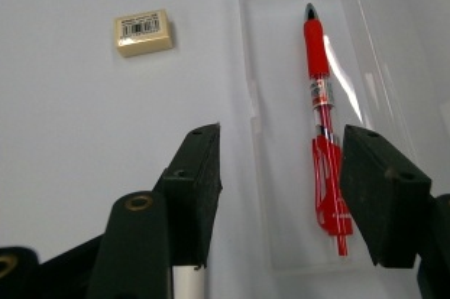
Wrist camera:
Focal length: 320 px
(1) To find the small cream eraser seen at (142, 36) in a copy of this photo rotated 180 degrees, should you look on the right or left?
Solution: right
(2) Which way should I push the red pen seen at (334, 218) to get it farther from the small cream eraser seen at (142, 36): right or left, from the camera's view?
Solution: right
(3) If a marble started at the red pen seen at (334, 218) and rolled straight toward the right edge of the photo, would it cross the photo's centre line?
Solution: no
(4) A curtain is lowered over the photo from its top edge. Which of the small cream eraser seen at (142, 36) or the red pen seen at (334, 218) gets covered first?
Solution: the small cream eraser
